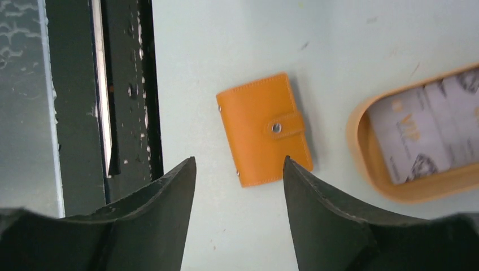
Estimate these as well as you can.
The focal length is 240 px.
What's the approach-axis offset to the orange-tan bifold card holder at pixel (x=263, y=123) from the fingertips? Tell me briefly. -> Around 3.2 in to go.
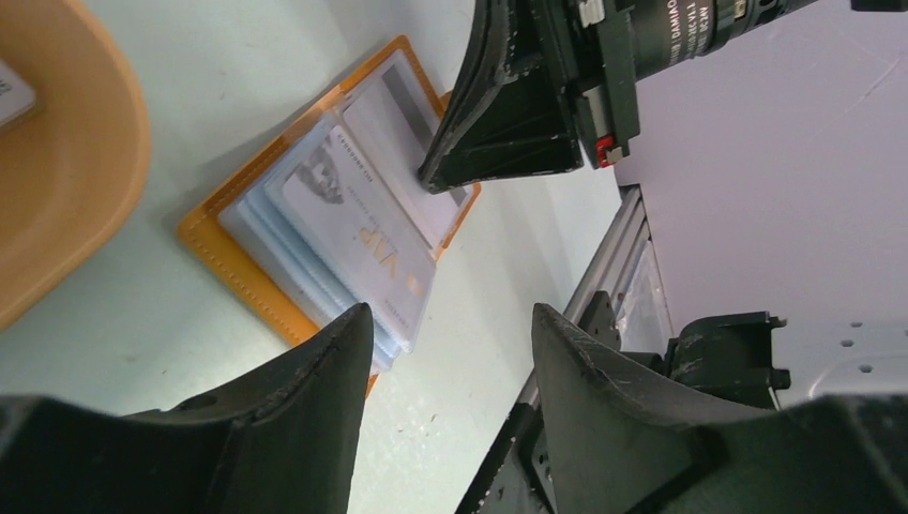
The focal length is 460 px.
What's the approach-axis offset to the orange-tan bifold card holder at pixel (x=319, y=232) from the fingertips? Tell me briefly. -> Around 1.6 in to go.
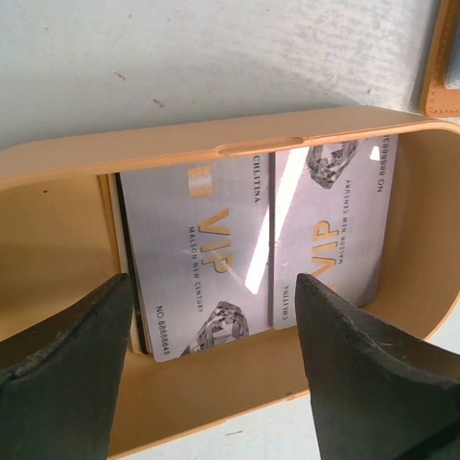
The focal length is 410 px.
What's the approach-axis offset to the orange-tan bifold card holder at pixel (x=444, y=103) from the fingertips? Tell me briefly. -> Around 2.8 in to go.
